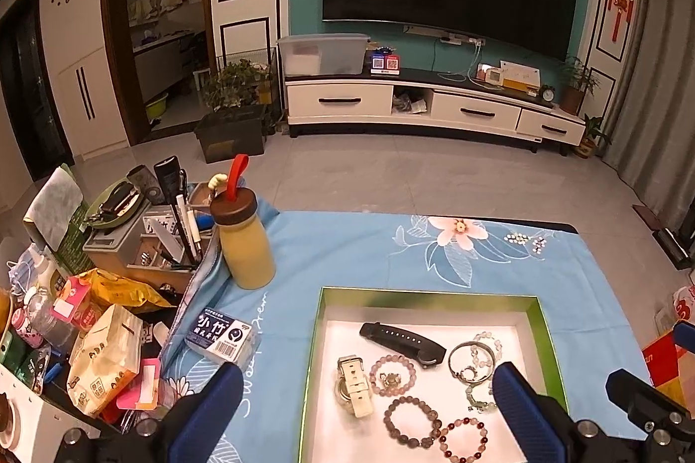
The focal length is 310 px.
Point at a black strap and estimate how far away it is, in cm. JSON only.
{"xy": [401, 342], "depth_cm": 35.9}
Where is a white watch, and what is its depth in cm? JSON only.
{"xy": [354, 392], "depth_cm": 28.6}
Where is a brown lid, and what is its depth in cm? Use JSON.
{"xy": [234, 207], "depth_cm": 33.9}
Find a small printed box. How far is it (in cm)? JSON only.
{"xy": [222, 334], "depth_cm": 34.4}
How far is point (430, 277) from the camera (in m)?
0.464
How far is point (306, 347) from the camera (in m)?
0.378
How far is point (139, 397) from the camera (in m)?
0.249
